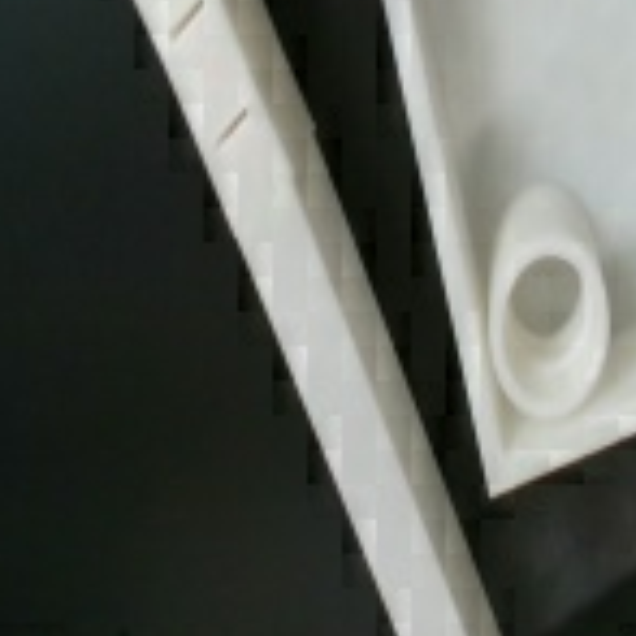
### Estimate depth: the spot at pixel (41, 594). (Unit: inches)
11.3 inches

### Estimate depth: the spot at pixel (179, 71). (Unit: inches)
7.6 inches

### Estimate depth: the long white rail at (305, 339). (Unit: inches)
8.1 inches

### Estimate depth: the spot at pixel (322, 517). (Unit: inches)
9.8 inches

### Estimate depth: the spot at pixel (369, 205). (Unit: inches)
8.6 inches

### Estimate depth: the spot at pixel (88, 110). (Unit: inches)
9.1 inches

